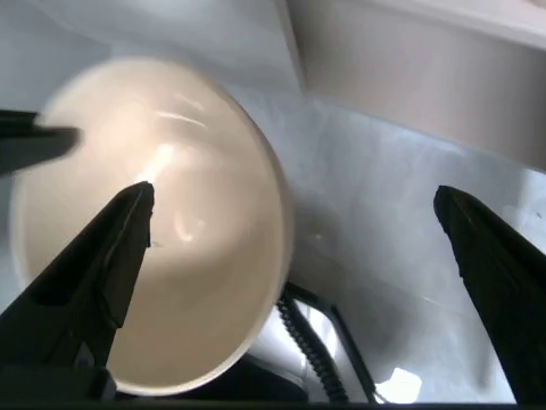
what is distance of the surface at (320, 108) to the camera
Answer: 689 millimeters
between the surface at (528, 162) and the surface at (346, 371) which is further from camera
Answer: The surface at (528, 162)
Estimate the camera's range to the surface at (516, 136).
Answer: 507 millimeters
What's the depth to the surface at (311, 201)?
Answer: 691 millimeters
